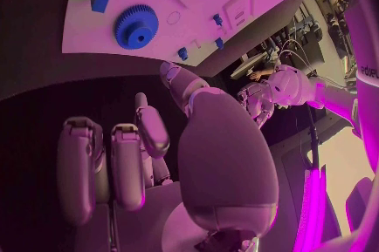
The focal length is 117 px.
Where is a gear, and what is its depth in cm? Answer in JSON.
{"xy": [137, 27], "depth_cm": 12.5}
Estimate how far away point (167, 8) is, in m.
0.141
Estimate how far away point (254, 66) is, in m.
1.521
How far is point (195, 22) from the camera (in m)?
0.195
